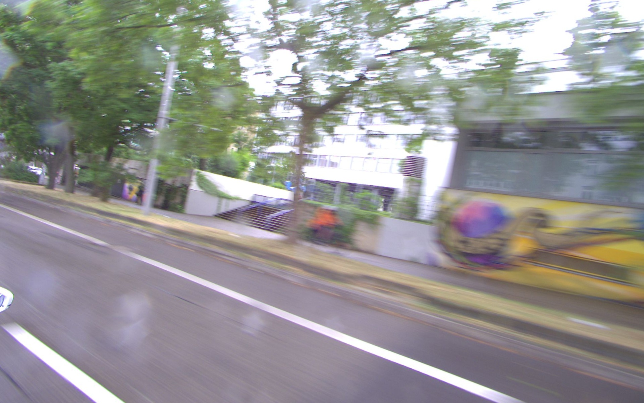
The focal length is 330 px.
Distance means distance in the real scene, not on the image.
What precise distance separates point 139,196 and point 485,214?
1060 inches

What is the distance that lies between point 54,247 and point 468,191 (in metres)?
12.8

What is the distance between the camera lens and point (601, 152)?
1055 cm

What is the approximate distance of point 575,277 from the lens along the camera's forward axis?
1039cm

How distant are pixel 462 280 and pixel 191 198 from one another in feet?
69.2

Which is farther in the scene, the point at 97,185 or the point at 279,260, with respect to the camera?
the point at 97,185

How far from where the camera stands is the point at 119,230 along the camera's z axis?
10.6 m

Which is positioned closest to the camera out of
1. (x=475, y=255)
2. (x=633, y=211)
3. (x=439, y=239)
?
(x=633, y=211)

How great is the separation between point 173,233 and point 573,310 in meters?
11.0

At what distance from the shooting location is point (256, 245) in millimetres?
8804

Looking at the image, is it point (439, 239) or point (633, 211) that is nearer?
point (633, 211)

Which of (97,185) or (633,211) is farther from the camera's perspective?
(97,185)

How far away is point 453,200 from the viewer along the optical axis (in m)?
13.2

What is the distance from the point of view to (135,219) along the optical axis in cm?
1231

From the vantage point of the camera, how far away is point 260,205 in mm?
28052

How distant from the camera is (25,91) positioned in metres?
19.7

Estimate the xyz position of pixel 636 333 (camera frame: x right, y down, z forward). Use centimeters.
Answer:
(522, 198, 552)

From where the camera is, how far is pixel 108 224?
11707 millimetres

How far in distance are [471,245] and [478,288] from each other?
3818 mm

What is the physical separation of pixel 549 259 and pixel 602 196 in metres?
2.42

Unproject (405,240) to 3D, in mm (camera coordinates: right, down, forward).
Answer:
(3620, 1267, 14590)

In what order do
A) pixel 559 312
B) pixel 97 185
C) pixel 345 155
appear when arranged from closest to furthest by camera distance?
pixel 559 312 → pixel 97 185 → pixel 345 155

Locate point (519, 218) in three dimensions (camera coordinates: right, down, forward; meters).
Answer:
(6.87, 0.25, 11.58)
